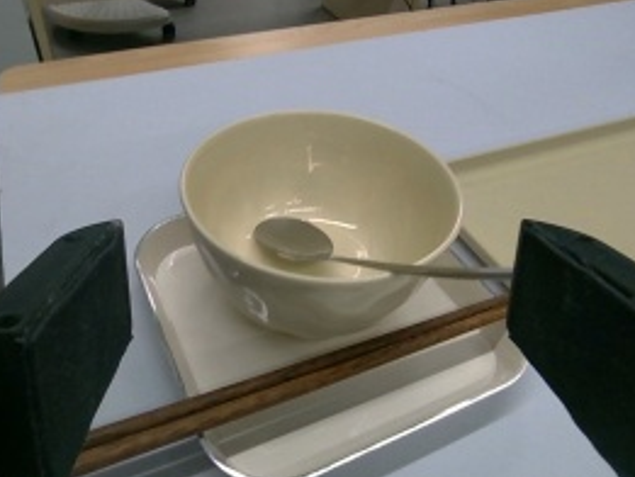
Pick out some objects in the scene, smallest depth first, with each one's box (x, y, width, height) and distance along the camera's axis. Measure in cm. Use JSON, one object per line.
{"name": "brown wooden chopstick", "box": [73, 294, 435, 183], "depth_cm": 19.7}
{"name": "spoon", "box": [253, 217, 260, 63], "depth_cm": 26.8}
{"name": "cream bowl", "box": [180, 112, 282, 226], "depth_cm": 27.5}

